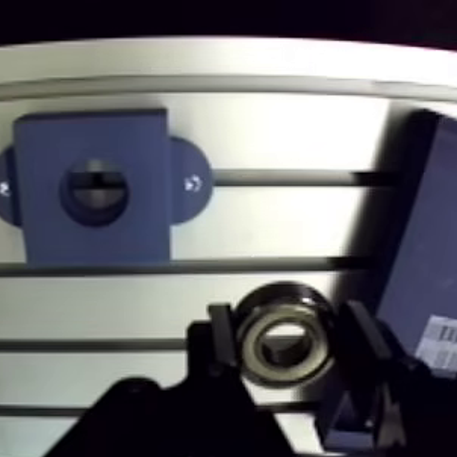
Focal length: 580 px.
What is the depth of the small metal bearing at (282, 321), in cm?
18.6
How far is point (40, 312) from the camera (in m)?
0.331
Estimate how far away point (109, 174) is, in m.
0.286
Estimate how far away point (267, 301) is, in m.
0.174
